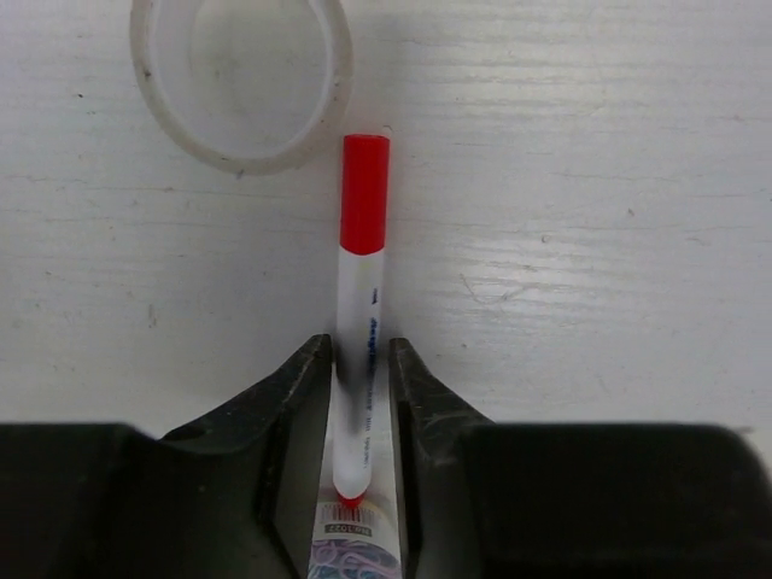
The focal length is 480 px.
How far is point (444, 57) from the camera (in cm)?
11.9
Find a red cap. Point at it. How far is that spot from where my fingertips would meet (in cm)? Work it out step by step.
Where the fingertips would meet: pixel (359, 347), depth ~ 14.9 cm
Red cap: pixel (363, 241), depth ~ 12.9 cm
Ahead = object depth - fingertip depth = 12.9 - 14.9 = -2.0 cm
Right of the fingertips ~ 0.2 cm
Down from the fingertips ~ -3.1 cm
Straight-line distance = sqrt(ahead**2 + right**2 + down**2) = sqrt((-2.0)**2 + 0.2**2 + (-3.1)**2) = 3.7 cm
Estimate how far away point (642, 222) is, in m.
0.134
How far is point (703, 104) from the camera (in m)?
0.122
